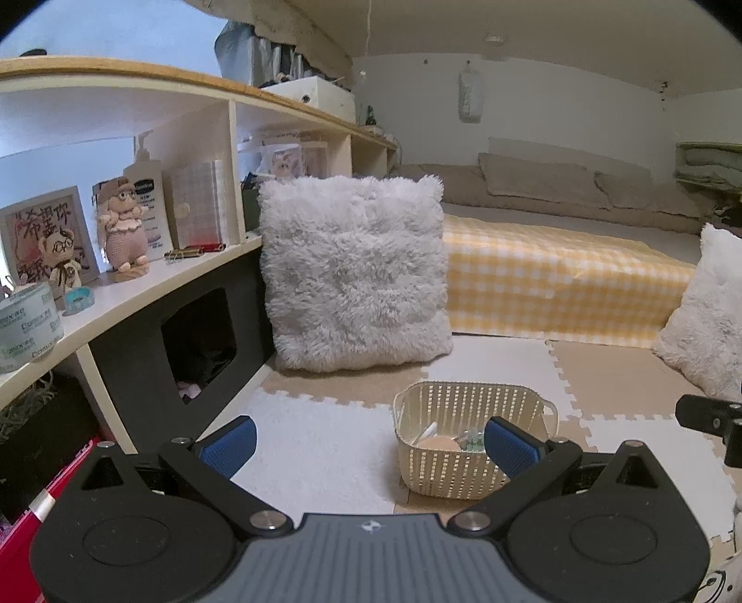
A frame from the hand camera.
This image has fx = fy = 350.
Operator: width of the fluffy grey cushion at pixel [355, 274]? Round it. Answer in a sentence.
Robot: The fluffy grey cushion at pixel [355, 274] has a width of 0.35m.
Operator: I'd like the distance from the camera to the yellow checked mattress at pixel [557, 283]. Round it. Answer in a sentence.
Robot: The depth of the yellow checked mattress at pixel [557, 283] is 0.66m.
Operator: Distance of the foam puzzle mat at pixel [316, 445] relative to the yellow checked mattress at pixel [557, 283]? Round it. Answer in a sentence.
Robot: Going straight from the yellow checked mattress at pixel [557, 283] to the foam puzzle mat at pixel [316, 445] covers 0.58m.
Operator: As seen in the photo, which lies farther from the camera: the fluffy grey cushion at pixel [355, 274] or the foam puzzle mat at pixel [316, 445]? Answer in a sentence.
Robot: Of the fluffy grey cushion at pixel [355, 274] and the foam puzzle mat at pixel [316, 445], the camera is farther from the fluffy grey cushion.
